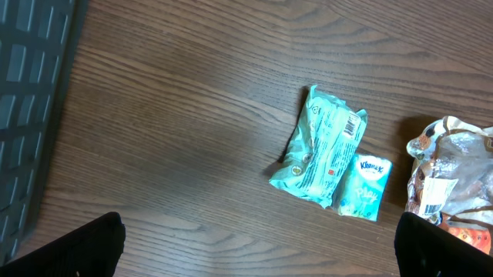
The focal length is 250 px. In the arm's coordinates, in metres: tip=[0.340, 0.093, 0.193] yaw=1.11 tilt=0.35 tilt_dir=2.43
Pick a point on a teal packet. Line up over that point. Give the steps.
Teal packet: pixel (327, 134)
Going straight down, the gripper lands at: (231, 147)
Offset right in the picture: about 0.104 m
Offset up in the picture: about 0.019 m
Picture right, in the arm's axes = (cos(yaw), sin(yaw)) = (cos(1.11), sin(1.11)) = (0.445, 0.896)
Picture up, in the arm's axes = (-sin(yaw), cos(yaw)) = (-0.896, 0.445)
Move = offset right * picture right + offset up * picture up = 0.104 * (0.445, 0.896) + 0.019 * (-0.896, 0.445) = (0.029, 0.102) m
Goal = tip + move = (0.340, 0.093) + (0.029, 0.102) = (0.369, 0.195) m
Distance to move = sqrt(0.029^2 + 0.102^2) = 0.106 m
Lined up before moving (within 0.02 m)? 0.106 >= 0.02, so no
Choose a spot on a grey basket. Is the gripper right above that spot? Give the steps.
Grey basket: pixel (40, 35)
Going straight down, the gripper lands at: (231, 147)
Offset right in the picture: about -0.150 m
Offset up in the picture: about 0.101 m
Picture right, in the arm's axes = (cos(yaw), sin(yaw)) = (cos(1.11), sin(1.11)) = (0.445, 0.896)
Picture up, in the arm's axes = (-sin(yaw), cos(yaw)) = (-0.896, 0.445)
Move = offset right * picture right + offset up * picture up = -0.150 * (0.445, 0.896) + 0.101 * (-0.896, 0.445) = (-0.157, -0.089) m
Goal = tip + move = (0.340, 0.093) + (-0.157, -0.089) = (0.183, 0.004) m
Distance to move = sqrt((-0.157)^2 + (-0.089)^2) = 0.180 m
Lined up (within 0.02 m)? 0.180 >= 0.02, so no
